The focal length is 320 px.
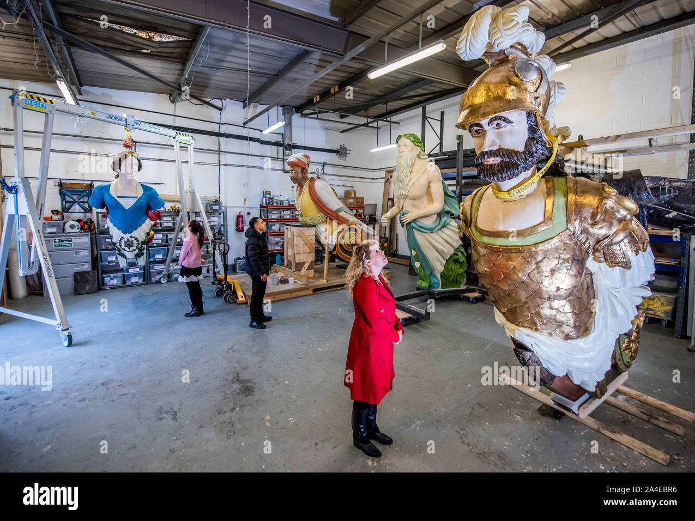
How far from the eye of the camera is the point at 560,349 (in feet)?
5.90

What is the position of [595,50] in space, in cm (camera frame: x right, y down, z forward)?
(419, -355, 535)

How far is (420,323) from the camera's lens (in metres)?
4.39

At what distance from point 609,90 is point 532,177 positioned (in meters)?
5.70

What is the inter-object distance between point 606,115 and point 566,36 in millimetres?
1503

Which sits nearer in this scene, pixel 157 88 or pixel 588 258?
pixel 588 258

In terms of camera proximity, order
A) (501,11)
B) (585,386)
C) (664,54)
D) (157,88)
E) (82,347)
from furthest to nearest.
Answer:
(157,88)
(664,54)
(82,347)
(585,386)
(501,11)

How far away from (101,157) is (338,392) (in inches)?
290

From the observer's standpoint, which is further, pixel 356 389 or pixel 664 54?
pixel 664 54

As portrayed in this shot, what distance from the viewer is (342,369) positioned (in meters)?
3.18

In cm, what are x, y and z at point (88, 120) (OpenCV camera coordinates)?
(-538, -292, 667)

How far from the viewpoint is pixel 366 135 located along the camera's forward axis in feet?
35.6

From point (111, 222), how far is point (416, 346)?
4.08m

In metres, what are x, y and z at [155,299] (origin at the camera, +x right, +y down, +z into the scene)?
(-3.39, 0.69, 5.65)

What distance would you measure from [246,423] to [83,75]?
7618 millimetres

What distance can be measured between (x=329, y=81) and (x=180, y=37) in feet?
10.7

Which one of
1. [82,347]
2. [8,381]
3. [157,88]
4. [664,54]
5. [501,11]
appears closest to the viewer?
[501,11]

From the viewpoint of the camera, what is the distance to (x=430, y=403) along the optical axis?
261 centimetres

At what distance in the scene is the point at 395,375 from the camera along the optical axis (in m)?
3.04

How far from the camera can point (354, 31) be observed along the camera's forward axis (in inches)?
205

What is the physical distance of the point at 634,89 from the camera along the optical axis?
16.8 ft

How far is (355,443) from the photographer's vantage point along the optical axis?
2.12 metres

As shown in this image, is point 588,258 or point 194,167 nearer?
point 588,258
